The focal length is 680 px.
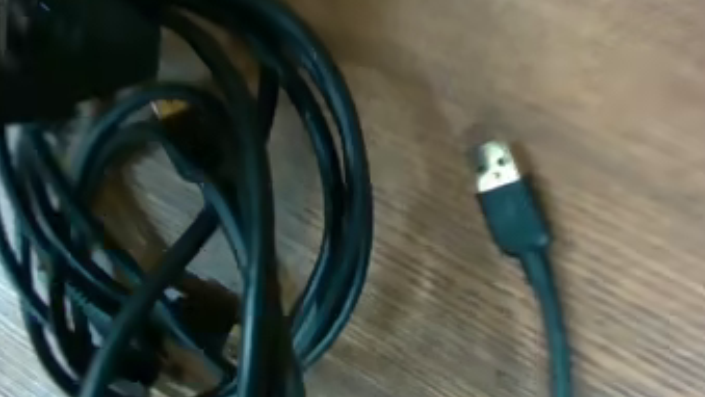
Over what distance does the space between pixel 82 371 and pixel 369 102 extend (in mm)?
137

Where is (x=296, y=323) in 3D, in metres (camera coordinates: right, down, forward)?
(-0.016, 0.036, 0.191)

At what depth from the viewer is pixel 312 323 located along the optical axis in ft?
0.617

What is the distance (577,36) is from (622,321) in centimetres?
7.6

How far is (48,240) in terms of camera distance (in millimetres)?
213

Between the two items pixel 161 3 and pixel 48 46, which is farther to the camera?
pixel 161 3

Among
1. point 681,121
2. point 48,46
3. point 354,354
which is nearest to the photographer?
point 48,46

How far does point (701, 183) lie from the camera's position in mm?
175

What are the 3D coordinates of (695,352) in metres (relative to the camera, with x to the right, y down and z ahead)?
(0.089, 0.040, 0.181)

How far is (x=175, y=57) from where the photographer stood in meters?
0.211

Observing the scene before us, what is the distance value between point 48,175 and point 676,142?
0.181 meters

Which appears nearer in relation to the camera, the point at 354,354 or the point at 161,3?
the point at 161,3

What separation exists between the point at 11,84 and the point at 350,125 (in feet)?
0.272

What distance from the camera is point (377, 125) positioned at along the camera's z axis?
197 mm

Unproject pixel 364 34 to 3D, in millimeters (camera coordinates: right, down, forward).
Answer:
(3, -46, 194)

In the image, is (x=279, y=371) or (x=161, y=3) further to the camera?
(x=161, y=3)

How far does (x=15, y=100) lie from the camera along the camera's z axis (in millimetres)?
149

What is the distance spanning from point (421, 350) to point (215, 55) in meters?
0.104

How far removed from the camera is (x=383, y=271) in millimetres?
203

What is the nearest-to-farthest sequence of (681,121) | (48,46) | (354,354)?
1. (48,46)
2. (681,121)
3. (354,354)

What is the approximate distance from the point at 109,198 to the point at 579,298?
0.504 ft

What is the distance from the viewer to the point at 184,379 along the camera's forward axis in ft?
0.746

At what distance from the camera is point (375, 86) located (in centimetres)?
19.5
